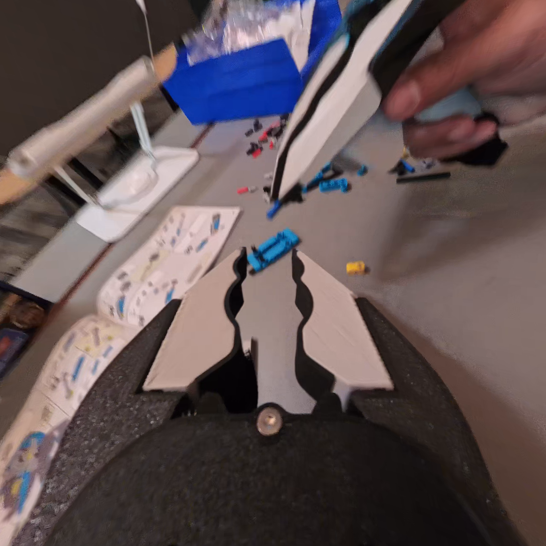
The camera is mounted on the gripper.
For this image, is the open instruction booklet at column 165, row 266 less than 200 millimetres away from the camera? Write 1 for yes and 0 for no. 0
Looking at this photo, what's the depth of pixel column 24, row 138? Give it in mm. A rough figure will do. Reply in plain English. Around 247 millimetres.
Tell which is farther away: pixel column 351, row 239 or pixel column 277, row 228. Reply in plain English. Pixel column 277, row 228 sits farther back.
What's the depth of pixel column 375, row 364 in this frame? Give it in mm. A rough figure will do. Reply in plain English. The depth is 68 millimetres.
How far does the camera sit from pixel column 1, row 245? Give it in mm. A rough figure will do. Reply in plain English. Somewhere near 2183 millimetres.
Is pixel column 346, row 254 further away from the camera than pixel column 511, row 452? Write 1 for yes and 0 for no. 1
